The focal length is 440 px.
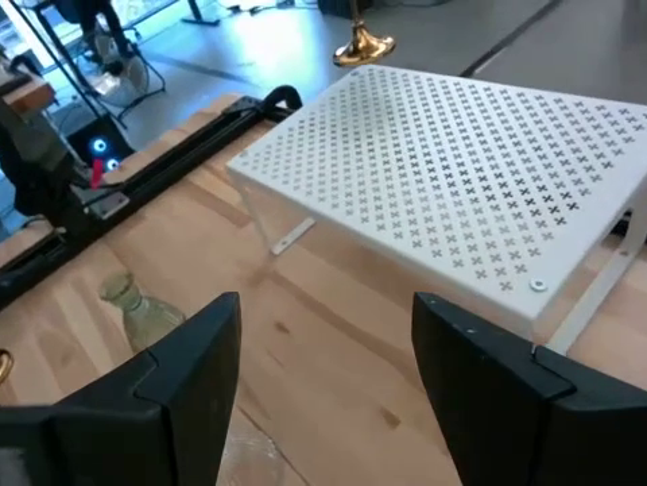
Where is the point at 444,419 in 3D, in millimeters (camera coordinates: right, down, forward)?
(24, 36, 91)

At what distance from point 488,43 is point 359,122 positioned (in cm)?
248.8

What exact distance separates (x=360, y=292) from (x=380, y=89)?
0.705 ft

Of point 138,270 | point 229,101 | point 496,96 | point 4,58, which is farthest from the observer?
point 4,58

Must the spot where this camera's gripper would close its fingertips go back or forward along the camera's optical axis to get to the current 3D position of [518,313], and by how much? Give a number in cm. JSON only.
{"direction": "forward", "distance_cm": 14.3}

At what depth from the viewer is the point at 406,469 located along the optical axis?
337mm

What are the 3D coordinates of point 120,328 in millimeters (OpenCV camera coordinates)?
(-245, 103, 511)

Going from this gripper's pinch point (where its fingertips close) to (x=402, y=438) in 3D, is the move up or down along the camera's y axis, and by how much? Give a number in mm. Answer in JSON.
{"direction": "down", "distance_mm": 137}

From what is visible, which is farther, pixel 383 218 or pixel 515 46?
pixel 515 46

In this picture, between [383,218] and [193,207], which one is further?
[193,207]

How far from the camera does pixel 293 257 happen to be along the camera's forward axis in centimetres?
52.5

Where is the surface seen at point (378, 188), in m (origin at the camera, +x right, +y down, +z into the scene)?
(0.044, -0.044, 0.358)

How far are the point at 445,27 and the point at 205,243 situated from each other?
278.5 centimetres

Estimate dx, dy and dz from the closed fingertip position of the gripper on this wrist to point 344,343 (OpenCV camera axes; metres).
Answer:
(0.016, 0.079, 0.315)

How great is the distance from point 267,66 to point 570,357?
122.88 inches

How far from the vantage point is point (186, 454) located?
0.066 m

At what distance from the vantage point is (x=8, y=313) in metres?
0.587

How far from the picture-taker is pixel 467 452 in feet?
0.271

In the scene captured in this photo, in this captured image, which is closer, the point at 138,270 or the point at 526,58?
the point at 138,270

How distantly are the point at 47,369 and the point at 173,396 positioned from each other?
1.797 feet

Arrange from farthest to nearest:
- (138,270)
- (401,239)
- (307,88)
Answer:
(307,88)
(138,270)
(401,239)

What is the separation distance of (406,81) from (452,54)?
236.5 cm

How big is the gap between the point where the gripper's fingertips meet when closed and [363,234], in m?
0.219

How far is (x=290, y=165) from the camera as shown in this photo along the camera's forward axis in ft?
1.353

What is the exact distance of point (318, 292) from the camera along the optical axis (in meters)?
0.477

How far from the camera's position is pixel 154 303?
47.4 cm

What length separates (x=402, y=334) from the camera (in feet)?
1.370
